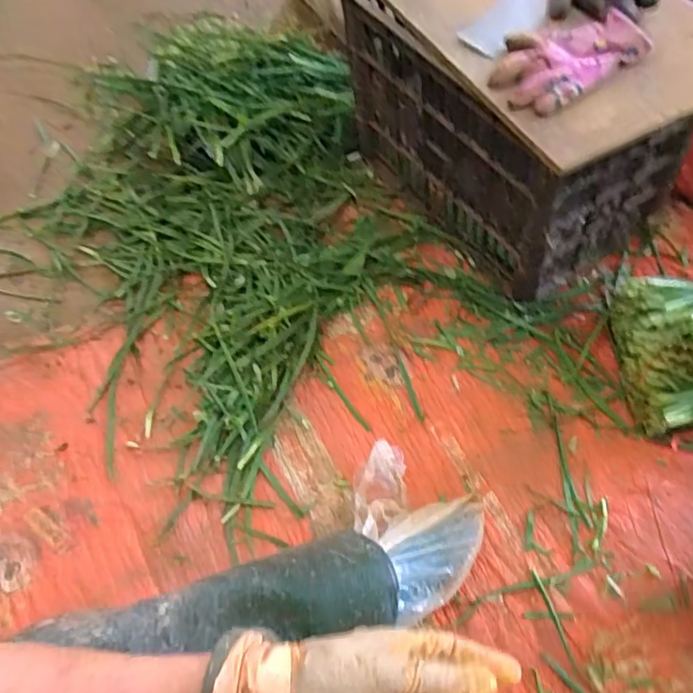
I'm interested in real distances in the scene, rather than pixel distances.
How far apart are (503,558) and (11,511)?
2.157 ft

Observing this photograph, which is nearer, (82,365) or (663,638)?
(663,638)

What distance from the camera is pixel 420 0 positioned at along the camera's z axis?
877mm

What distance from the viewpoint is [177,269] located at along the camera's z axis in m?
0.998

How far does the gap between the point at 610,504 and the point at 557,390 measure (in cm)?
18.4

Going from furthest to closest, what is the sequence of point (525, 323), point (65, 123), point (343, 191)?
1. point (65, 123)
2. point (343, 191)
3. point (525, 323)

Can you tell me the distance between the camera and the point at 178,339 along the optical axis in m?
0.919

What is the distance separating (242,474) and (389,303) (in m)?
0.356

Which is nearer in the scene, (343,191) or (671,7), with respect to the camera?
(671,7)

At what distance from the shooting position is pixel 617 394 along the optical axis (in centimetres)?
75.8

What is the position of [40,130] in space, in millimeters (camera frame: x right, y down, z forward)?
(-572, -397, 1260)

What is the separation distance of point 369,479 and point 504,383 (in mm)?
250

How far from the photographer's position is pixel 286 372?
844 mm

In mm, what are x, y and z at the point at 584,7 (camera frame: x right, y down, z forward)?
(323, -442, 779)

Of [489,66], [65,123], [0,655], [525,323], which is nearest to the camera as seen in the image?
[0,655]

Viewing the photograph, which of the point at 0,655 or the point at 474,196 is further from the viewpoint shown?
the point at 474,196

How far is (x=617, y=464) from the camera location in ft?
2.356

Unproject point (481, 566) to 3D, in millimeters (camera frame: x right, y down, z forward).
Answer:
(172, 281, 654)

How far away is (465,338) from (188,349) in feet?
1.381

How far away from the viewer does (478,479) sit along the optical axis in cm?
72.2

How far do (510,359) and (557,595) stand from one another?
349mm

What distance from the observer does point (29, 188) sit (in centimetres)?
122.0

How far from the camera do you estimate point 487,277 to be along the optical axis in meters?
0.898
